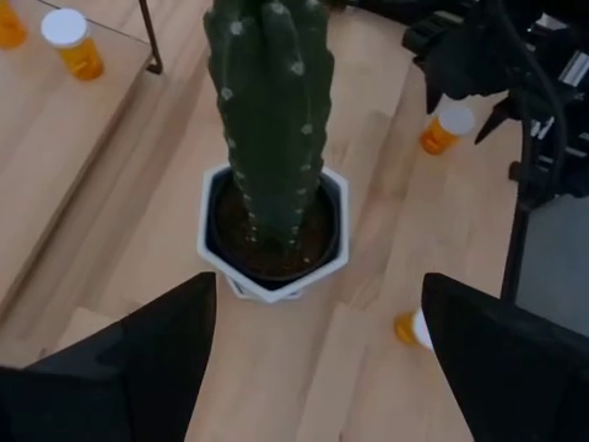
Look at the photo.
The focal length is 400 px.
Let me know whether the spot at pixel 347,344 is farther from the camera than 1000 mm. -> no
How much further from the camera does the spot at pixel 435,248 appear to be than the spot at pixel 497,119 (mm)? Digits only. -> 81
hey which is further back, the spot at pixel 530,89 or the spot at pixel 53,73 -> spot at pixel 53,73
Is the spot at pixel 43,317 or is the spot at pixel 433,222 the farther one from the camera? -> spot at pixel 433,222
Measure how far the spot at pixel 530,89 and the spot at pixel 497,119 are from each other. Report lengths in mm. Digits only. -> 54
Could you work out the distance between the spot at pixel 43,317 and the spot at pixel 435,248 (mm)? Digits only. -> 467
